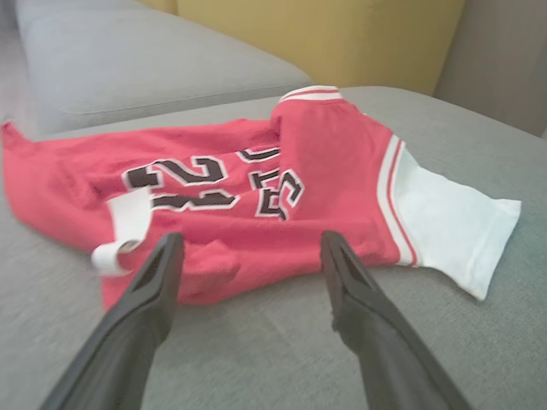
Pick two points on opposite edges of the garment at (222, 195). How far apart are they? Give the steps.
Real size: about 39.4 cm
Edge pixels: (8, 200), (476, 191)
Size in pixels = sqrt((476 - 8)^2 + (200 - 191)^2) = 468 px
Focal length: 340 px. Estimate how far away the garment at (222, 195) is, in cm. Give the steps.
Depth = focal length * real size / size in pixels = 340 * 39.4 / 468 = 28.6 cm
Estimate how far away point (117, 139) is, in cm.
32.5
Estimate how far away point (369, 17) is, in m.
0.672
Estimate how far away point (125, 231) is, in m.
0.204
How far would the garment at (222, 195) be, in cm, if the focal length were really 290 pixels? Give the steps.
Depth = focal length * real size / size in pixels = 290 * 39.4 / 468 = 24.4 cm
